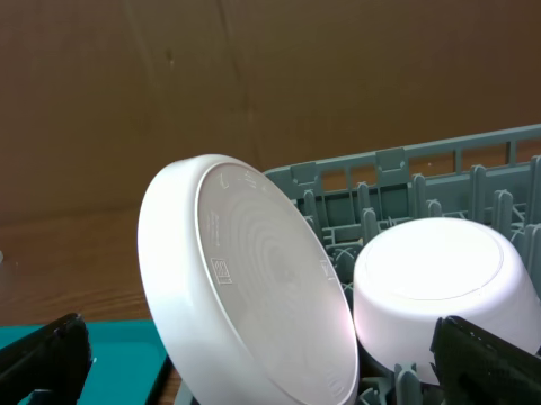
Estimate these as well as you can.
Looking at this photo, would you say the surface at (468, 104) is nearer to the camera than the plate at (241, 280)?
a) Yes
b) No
b
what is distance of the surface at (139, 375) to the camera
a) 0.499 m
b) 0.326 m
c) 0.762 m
b
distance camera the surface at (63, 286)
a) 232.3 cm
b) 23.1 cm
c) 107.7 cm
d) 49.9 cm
d
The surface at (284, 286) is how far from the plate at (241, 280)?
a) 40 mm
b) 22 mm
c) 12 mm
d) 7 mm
a
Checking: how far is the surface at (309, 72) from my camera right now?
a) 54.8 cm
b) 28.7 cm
a
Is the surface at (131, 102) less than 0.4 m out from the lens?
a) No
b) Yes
a
